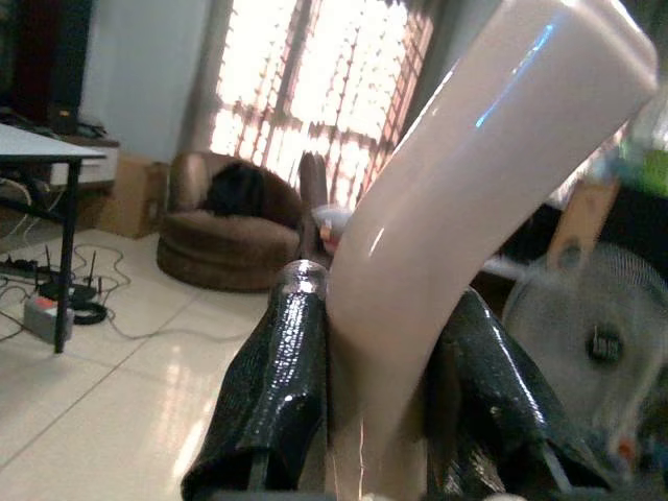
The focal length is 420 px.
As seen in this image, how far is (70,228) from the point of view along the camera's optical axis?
1.172 m

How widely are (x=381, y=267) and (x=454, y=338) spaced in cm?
1.5

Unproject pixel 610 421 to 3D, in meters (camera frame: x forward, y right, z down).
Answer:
(0.926, 0.608, 0.380)

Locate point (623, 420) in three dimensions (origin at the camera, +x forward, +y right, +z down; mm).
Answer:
(931, 642, 379)

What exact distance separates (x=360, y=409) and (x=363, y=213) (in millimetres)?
33

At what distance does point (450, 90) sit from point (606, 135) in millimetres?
25

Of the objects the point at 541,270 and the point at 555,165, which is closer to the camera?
the point at 555,165

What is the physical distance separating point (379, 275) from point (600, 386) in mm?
1056

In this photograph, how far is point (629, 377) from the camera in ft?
2.939

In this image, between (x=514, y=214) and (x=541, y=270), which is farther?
(x=541, y=270)

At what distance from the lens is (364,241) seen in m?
0.066

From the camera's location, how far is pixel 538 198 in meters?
0.063

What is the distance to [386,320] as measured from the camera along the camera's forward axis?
6.5 cm

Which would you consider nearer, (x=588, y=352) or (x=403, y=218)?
(x=403, y=218)

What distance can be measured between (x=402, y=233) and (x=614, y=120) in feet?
0.119

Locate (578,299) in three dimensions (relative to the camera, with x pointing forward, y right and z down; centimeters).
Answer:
(88.9, 51.8, 10.6)

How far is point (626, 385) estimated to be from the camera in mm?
900

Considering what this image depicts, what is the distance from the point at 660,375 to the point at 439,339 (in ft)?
3.637

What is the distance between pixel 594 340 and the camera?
894mm

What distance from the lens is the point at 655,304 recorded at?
0.886 m

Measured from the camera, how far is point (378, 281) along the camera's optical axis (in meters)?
0.064
